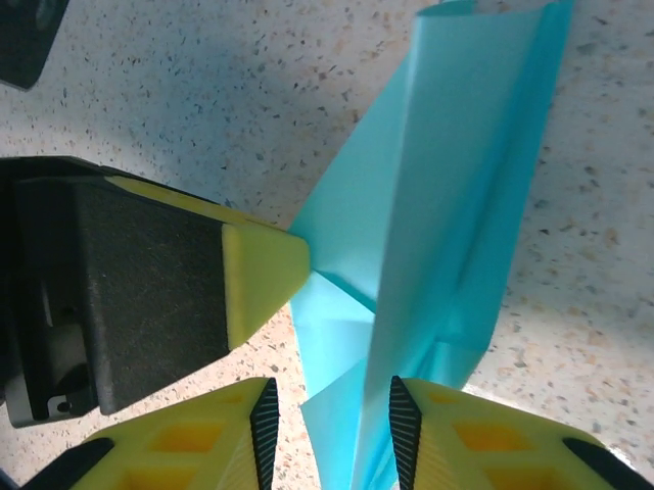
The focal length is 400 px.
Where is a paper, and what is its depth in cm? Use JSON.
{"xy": [410, 219], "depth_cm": 12.5}
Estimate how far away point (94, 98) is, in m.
0.214
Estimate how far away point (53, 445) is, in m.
0.278
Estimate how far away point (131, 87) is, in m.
0.198
